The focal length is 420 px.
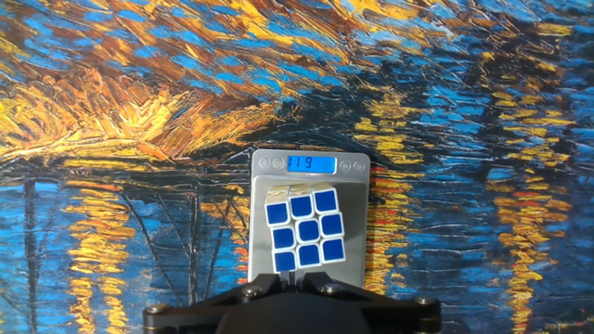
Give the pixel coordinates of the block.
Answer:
[303, 230]

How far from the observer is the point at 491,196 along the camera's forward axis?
1.278ft

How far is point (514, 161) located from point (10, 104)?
0.45 meters

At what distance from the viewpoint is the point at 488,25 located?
376 millimetres

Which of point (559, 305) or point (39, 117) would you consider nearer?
point (39, 117)

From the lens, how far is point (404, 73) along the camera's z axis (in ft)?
1.24

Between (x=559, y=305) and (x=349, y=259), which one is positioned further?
(x=559, y=305)

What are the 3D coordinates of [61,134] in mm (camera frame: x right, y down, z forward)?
(-207, -25, 367)

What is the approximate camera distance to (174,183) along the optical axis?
375mm

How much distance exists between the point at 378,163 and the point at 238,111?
0.13m

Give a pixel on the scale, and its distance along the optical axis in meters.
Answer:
[357, 231], 0.377 meters

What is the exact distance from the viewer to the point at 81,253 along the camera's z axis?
0.38 meters

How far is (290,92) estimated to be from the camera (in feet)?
1.23

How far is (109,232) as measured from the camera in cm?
37.8

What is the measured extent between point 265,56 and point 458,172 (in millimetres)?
204

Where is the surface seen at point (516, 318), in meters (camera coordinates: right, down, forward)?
(0.207, 0.148, 0.402)

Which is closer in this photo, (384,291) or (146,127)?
(146,127)

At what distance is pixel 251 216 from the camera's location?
1.213ft

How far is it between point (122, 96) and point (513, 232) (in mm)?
376
